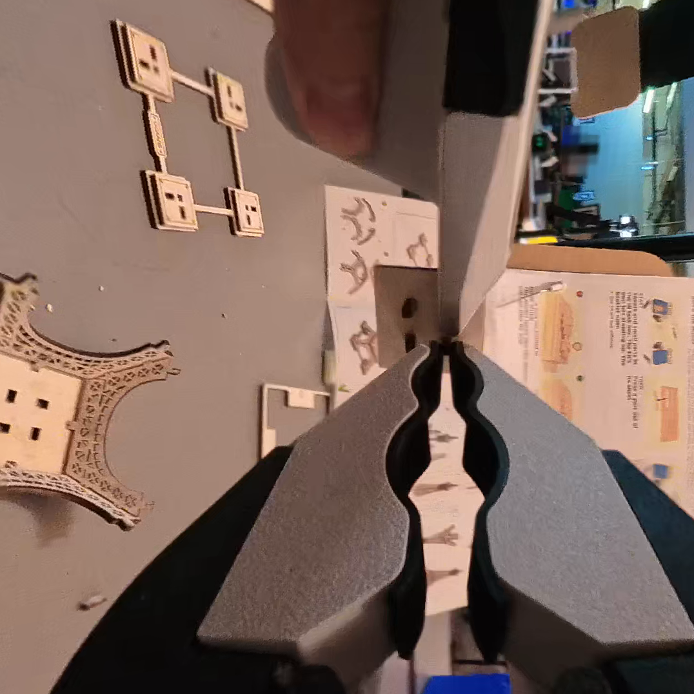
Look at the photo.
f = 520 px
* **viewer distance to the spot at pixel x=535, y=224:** 179 cm
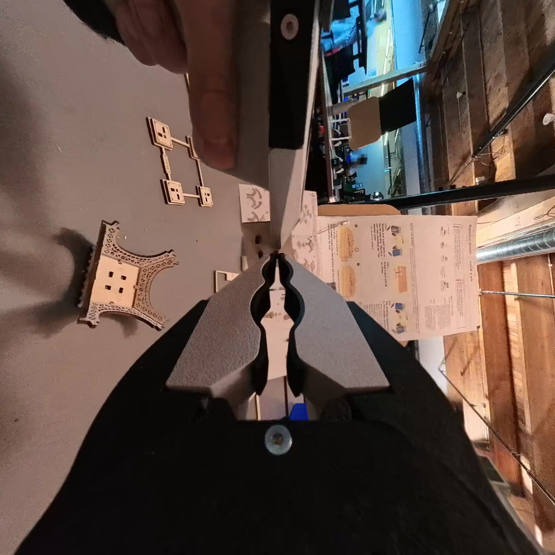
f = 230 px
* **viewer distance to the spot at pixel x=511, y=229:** 327 cm
